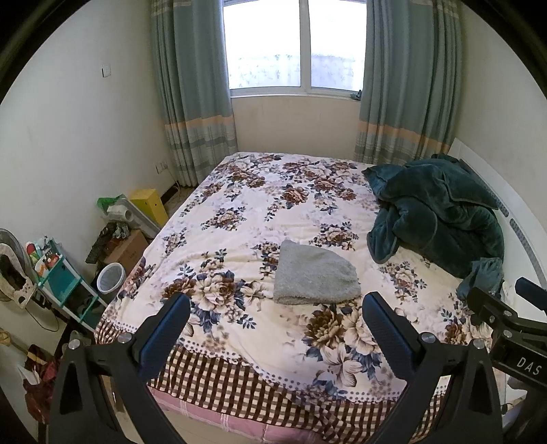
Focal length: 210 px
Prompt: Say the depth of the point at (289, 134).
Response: around 1.86m

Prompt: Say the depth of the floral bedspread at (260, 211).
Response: around 1.21m

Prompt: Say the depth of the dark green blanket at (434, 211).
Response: around 0.84m

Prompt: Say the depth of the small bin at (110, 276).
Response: around 1.24m

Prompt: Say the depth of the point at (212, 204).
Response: around 1.31m

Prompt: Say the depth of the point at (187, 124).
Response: around 1.84m

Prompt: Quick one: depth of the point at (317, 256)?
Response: around 0.88m

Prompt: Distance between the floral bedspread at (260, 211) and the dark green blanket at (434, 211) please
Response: around 0.97m

